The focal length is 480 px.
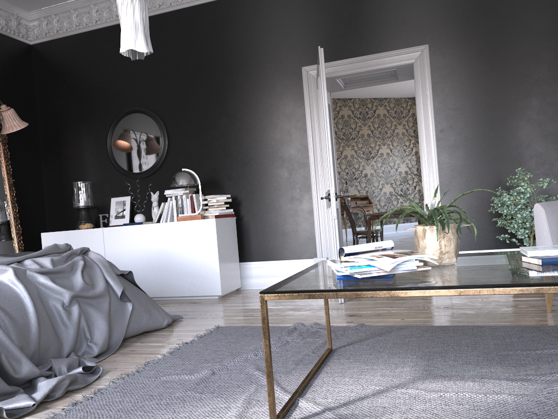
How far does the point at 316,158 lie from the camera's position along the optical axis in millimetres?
5538

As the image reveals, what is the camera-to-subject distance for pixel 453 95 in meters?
5.06

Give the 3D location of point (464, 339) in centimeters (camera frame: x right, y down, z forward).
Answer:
(115, 74, 299)

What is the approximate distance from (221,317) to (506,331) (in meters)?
2.32

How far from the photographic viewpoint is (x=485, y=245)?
16.4ft

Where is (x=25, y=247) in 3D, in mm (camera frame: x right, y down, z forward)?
(-3367, 383, 6427)

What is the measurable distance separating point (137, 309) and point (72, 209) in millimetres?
3430

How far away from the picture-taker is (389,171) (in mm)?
13640

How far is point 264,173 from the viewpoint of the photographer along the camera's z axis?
5752 millimetres

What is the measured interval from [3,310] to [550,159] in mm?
4864

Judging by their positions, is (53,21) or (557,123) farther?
(53,21)

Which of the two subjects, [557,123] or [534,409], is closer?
[534,409]

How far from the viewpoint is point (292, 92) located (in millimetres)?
5606

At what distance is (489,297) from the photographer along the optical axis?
13.8 ft

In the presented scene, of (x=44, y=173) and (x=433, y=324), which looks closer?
(x=433, y=324)

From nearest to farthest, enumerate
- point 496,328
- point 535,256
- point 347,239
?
1. point 535,256
2. point 496,328
3. point 347,239

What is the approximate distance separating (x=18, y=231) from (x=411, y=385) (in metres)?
5.54

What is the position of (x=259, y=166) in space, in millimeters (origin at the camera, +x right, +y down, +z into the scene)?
(-231, -626, 5767)

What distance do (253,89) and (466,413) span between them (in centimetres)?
459

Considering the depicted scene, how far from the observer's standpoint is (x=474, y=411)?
1962mm

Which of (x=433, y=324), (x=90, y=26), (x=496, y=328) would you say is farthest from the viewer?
(x=90, y=26)

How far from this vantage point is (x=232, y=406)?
7.29 ft

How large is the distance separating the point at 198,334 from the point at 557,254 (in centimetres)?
255
